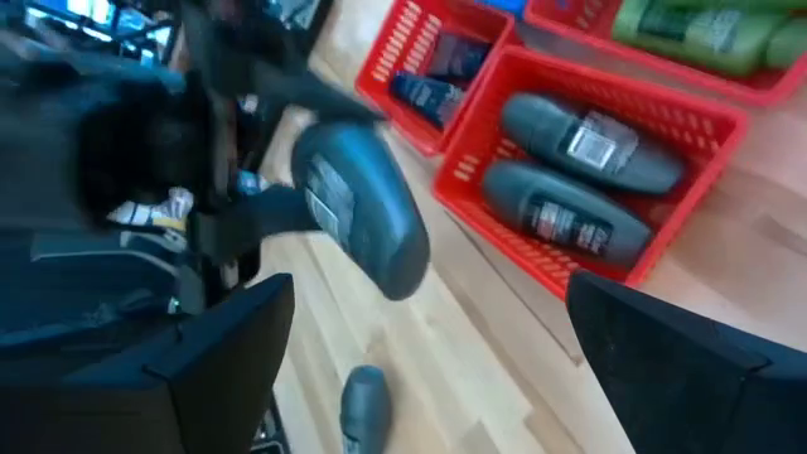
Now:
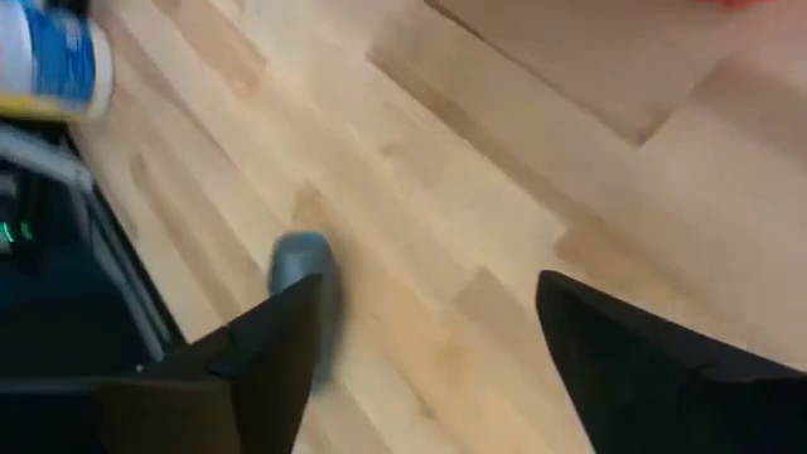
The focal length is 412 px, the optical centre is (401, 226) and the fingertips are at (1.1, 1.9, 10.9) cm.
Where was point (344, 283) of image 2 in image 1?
[393, 408]
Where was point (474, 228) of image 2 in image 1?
[477, 391]
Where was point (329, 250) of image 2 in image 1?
[385, 384]
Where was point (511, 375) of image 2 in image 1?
out of view
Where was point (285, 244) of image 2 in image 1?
[357, 375]
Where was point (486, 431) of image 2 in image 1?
out of view
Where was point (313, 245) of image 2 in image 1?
[375, 379]
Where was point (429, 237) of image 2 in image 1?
[450, 389]
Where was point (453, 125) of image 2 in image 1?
[471, 319]
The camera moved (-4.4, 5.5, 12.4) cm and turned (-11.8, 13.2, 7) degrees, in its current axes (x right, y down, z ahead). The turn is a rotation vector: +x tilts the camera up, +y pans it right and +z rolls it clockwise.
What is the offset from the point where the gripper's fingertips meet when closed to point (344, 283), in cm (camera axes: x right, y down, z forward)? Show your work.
Same point in image 1: (393, 408)
Lens distortion: small
With the camera's turn undone = (393, 408) rotated by (11.8, -13.2, -7) degrees = (316, 322)
Disparity in y = 322 - 283 = 39 px
Pixels from centre = 322 - 226 = 96 px
Depth = (focal length · move down - pixels from centre · move ahead) / disparity = (412 · 5.5 - 96 · 12.4) / 39 = (2266 - 1190.4) / 39 = 1075.6 / 39 = 27.6 cm
Right of the camera = (x - centre x) · depth / focal length = (344 - 401) · 27.6 / 412 = -3.8 cm
Down from the camera = (y - centre y) · depth / focal length = (283 - 226) · 27.6 / 412 = 3.8 cm
From the fingertips = (right, down, depth) - fingertips = (-3.8, 3.8, 27.6) - (1.1, 1.9, 10.9) = (-4.9, 1.9, 16.7) cm
Between the fingers? no
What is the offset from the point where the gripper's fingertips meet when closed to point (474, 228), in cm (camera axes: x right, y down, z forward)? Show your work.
Same point in image 1: (477, 391)
Lens distortion: small
With the camera's turn undone = (477, 391) rotated by (11.8, -13.2, -7) degrees = (393, 293)
Disparity in x = 393 - 474 = -81 px
Pixels from centre = 393 - 401 = -8 px
Depth = (focal length · move right - pixels from centre · move ahead) / disparity = (412 · (-4.4) - (-8) · 12.4) / (-81) = (-1812.8 - (-99.2)) / (-81) = -1713.6 / (-81) = 21.2 cm
Right of the camera = (x - centre x) · depth / focal length = (474 - 401) · 21.2 / 412 = 3.8 cm
Down from the camera = (y - centre y) · depth / focal length = (228 - 226) · 21.2 / 412 = 0.1 cm
From the fingertips = (right, down, depth) - fingertips = (3.8, 0.1, 21.2) - (1.1, 1.9, 10.9) = (2.7, -1.8, 10.3) cm
Between the fingers? no
